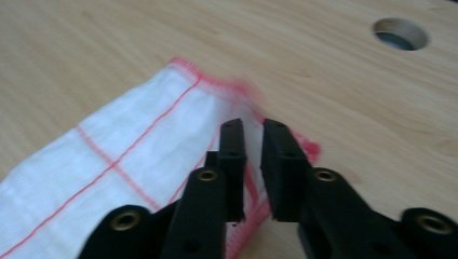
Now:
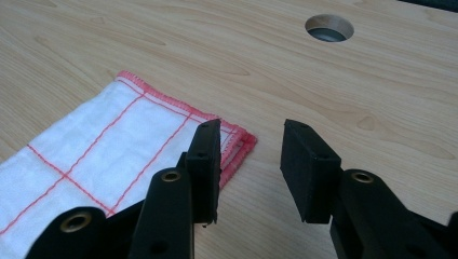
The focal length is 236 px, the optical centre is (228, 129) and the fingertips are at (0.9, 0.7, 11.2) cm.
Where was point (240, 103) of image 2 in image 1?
[301, 107]
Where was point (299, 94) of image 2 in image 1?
[367, 105]
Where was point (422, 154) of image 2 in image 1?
out of view
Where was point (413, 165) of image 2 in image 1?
out of view
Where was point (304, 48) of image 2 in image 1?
[371, 53]
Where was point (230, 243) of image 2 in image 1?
out of view
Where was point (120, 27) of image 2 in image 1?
[171, 10]
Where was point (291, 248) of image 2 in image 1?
out of view
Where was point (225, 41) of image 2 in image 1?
[283, 37]
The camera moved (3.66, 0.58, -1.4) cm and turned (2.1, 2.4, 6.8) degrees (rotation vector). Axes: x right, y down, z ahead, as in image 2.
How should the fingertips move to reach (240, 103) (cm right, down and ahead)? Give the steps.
In image 1: (301, 107)
Lens distortion: small
With the camera's turn undone = (301, 107) rotated by (-2.1, -2.4, -6.8) degrees = (288, 108)
Shift in x = 288 - 240 = 48 px
Pixels from centre = 288 - 228 = 60 px
Depth = (focal length * move right - pixels from centre * move ahead) / shift = (236 * 3.66 - 60 * (-1.4)) / 48 = (863.76 - (-84)) / 48 = 947.76 / 48 = 19.7 cm
Right of the camera = (x - centre x) * depth / focal length = (240 - 228) * 19.7 / 236 = 1.0 cm
Down from the camera = (y - centre y) * depth / focal length = (103 - 129) * 19.7 / 236 = -2.2 cm
Offset = (right, down, depth) - fingertips = (1.0, -2.2, 19.7) - (0.9, 0.7, 11.2) = (0.1, -2.9, 8.5) cm
Between the fingers? no
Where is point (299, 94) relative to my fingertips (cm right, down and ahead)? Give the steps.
In image 1: (367, 105)
Lens distortion: small
With the camera's turn undone = (367, 105) rotated by (-2.1, -2.4, -6.8) degrees = (350, 99)
Shift in x = 350 - 299 = 51 px
Pixels from centre = 350 - 228 = 122 px
Depth = (focal length * move right - pixels from centre * move ahead) / shift = (236 * 3.66 - 122 * (-1.4)) / 51 = (863.76 - (-170.8)) / 51 = 1034.56 / 51 = 20.3 cm
Right of the camera = (x - centre x) * depth / focal length = (299 - 228) * 20.3 / 236 = 6.1 cm
Down from the camera = (y - centre y) * depth / focal length = (94 - 129) * 20.3 / 236 = -3.0 cm
Offset = (right, down, depth) - fingertips = (6.1, -3.0, 20.3) - (0.9, 0.7, 11.2) = (5.2, -3.7, 9.1) cm
Between the fingers? no
